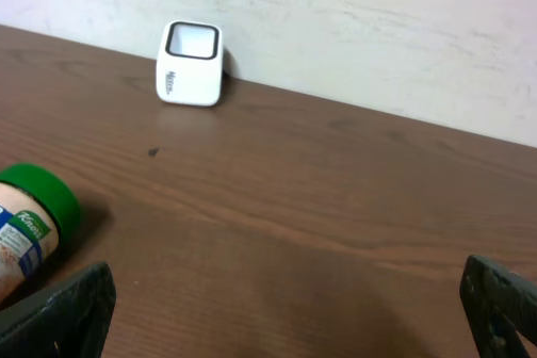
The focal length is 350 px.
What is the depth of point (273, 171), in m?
0.397
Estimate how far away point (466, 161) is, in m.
0.486
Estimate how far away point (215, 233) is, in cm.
30.6
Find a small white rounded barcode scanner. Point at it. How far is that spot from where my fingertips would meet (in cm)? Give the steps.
Where the fingertips would meet: pixel (280, 291), depth: about 9.5 cm
Small white rounded barcode scanner: pixel (191, 48), depth: about 49.3 cm
Forward = object depth - fingertip depth = 49.3 - 9.5 = 39.8 cm
Right of the fingertips: about -12.9 cm
Down from the fingertips: about -20.1 cm
Total distance = sqrt(forward^2 + right^2 + down^2) = sqrt(39.8^2 + (-12.9)^2 + (-20.1)^2) = 46.4 cm
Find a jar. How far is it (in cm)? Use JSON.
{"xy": [11, 218], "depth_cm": 21.0}
